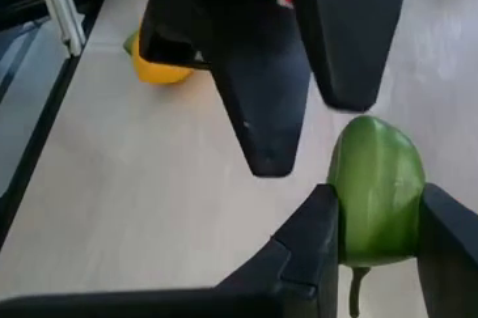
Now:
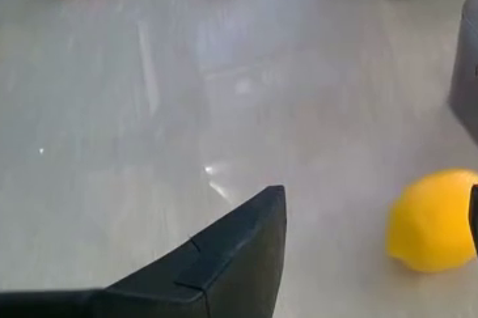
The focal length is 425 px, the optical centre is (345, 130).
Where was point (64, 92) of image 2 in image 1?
hidden
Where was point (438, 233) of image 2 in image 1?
out of view
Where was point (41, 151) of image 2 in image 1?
hidden
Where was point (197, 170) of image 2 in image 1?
hidden
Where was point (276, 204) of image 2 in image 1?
on the gripper
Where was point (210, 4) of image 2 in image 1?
[434, 9]
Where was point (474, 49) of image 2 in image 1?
out of view
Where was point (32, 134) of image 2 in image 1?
hidden
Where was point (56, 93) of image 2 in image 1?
hidden
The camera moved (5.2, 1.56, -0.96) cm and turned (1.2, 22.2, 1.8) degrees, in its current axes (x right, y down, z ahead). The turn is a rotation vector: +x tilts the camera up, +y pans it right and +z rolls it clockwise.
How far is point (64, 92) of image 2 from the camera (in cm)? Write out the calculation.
Same point in image 1: hidden, so can't triangulate
Depth by eye ≈ 31.8 cm
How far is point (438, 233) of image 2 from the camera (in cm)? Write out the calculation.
Same point in image 1: out of view, so can't triangulate
Depth by eye ≈ 21.4 cm
